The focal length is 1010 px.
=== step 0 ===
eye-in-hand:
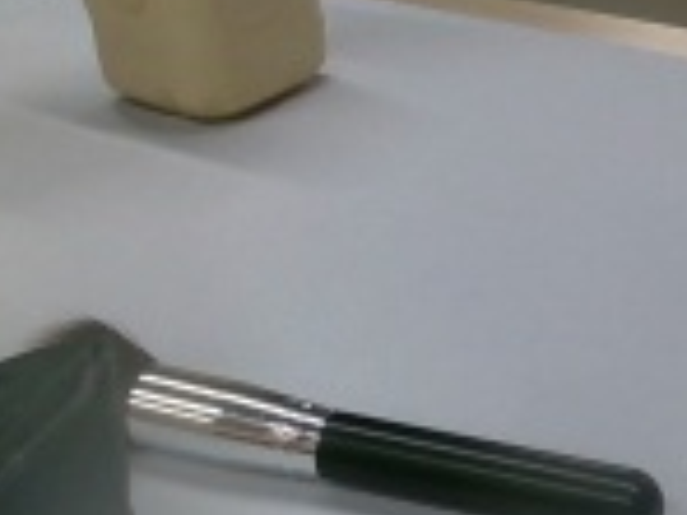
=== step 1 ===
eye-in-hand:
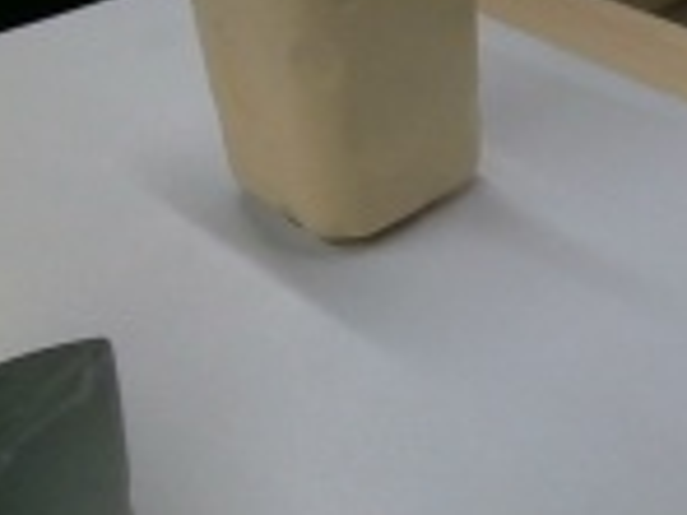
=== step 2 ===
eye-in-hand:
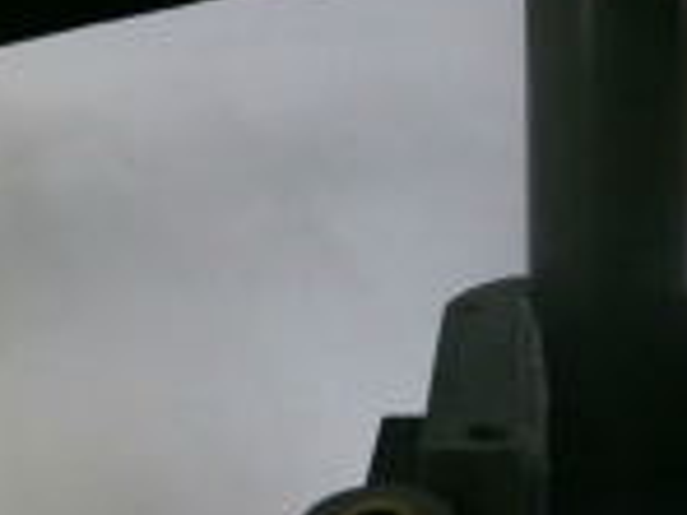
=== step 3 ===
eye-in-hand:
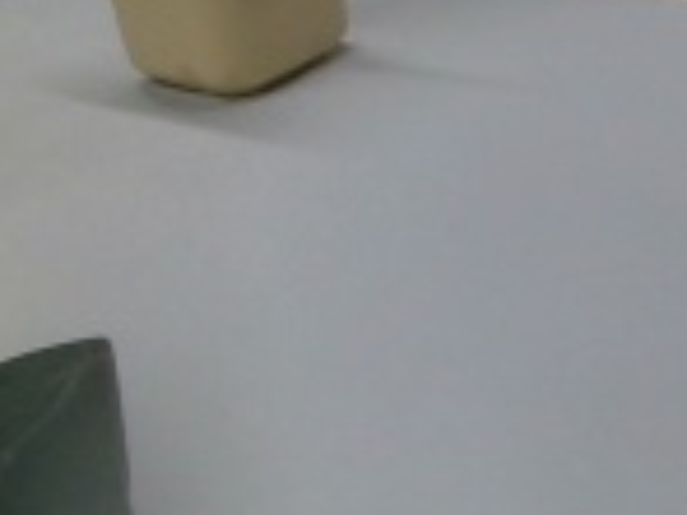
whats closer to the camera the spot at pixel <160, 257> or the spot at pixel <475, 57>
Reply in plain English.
Between the spot at pixel <160, 257> and the spot at pixel <475, 57>, the one more in the foreground is the spot at pixel <160, 257>.
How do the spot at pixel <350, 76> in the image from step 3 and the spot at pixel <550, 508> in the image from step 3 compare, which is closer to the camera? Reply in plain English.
Between the spot at pixel <350, 76> in the image from step 3 and the spot at pixel <550, 508> in the image from step 3, the one that comes first in depth is the spot at pixel <550, 508> in the image from step 3.
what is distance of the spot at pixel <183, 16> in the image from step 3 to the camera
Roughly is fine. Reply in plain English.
The z-distance from the camera to the spot at pixel <183, 16> in the image from step 3 is 43 cm.
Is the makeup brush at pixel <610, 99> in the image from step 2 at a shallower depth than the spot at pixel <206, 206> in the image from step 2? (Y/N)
Y
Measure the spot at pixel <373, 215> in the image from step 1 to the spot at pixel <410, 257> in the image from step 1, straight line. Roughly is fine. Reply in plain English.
A string stretched from the spot at pixel <373, 215> in the image from step 1 to the spot at pixel <410, 257> in the image from step 1 would measure 2 cm.
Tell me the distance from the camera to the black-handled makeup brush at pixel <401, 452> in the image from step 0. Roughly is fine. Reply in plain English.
Measured from the camera, the black-handled makeup brush at pixel <401, 452> in the image from step 0 is 23 cm away.
